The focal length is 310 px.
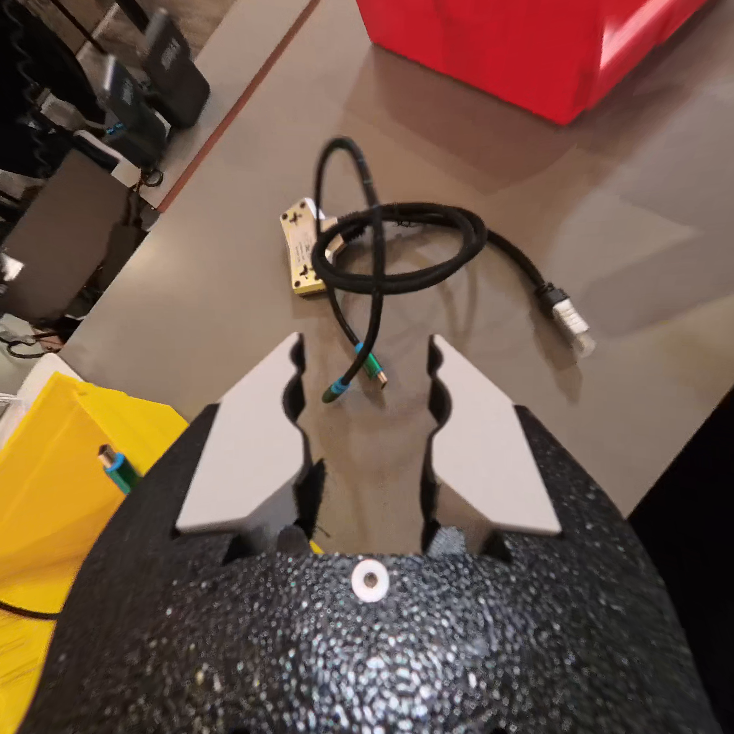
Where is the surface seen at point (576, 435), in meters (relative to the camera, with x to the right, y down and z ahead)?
(0.142, 0.047, 0.209)

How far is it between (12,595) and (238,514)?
389 mm

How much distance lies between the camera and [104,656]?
0.04 metres

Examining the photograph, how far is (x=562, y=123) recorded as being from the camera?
0.838 ft

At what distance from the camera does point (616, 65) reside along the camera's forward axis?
0.21m

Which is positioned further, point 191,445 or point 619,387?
point 619,387

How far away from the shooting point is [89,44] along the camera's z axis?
2.47 m

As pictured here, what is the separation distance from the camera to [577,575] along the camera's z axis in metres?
0.05

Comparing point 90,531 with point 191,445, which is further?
point 90,531

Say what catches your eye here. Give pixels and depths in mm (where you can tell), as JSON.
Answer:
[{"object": "yellow bin", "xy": [52, 457], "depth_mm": 266}, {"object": "thick black braided cable", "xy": [401, 246]}, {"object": "grey bench", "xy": [222, 278], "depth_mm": 355}, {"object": "switch", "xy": [298, 247], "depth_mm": 302}]

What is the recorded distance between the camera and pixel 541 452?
7.7cm

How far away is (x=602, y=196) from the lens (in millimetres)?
238

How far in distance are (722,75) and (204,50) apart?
641mm

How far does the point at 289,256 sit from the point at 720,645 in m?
0.46

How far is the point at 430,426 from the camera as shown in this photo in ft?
0.79

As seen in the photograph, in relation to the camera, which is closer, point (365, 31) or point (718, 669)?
point (718, 669)

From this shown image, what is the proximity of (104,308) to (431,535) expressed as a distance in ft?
1.59

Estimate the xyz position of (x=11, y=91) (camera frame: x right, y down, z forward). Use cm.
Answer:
(-119.6, -92.8, 103.6)
